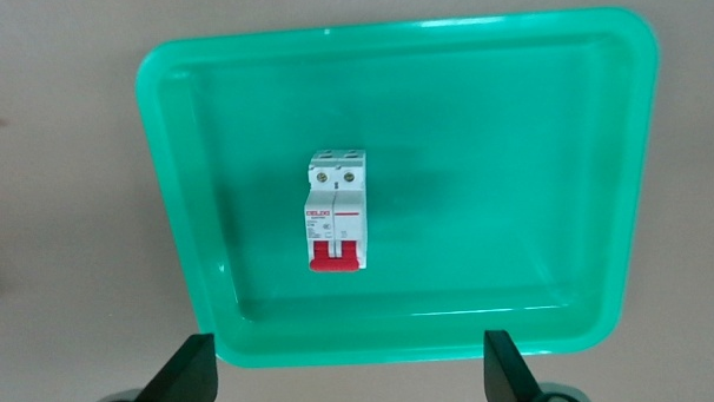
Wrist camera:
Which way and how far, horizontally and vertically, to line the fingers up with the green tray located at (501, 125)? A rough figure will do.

Approximately 10 cm to the right and 8 cm up.

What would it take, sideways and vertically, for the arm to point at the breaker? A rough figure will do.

Shift 2 cm to the left and 3 cm up.

